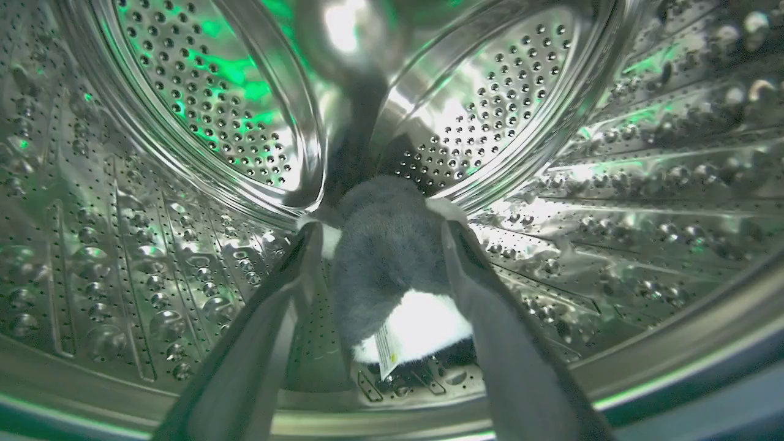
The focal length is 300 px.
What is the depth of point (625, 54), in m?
0.28
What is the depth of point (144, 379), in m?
0.15
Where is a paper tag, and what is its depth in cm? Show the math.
Pixel: (384, 340)
Opposite edges: (383, 325), (390, 373)
Size in the image = sqrt((390 - 383)^2 + (373 - 325)^2) = 49 px
Physical size ≈ 3.5 cm
Distance = focal length * physical size / size in the image = 300 * 3.5 / 49 = 21.4 cm
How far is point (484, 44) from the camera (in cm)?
31.3
